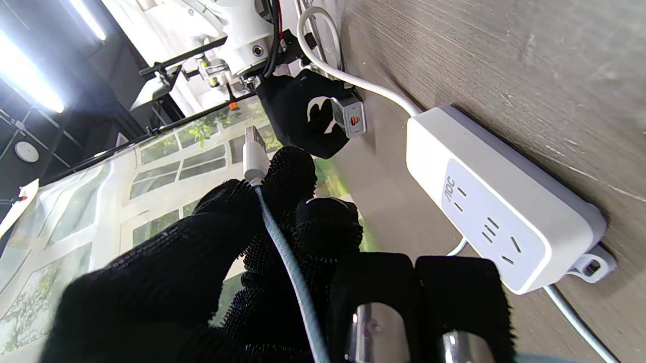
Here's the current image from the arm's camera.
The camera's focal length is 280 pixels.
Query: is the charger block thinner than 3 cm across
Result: no
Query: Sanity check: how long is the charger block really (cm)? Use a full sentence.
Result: The actual length of the charger block is close to 10.4 cm.
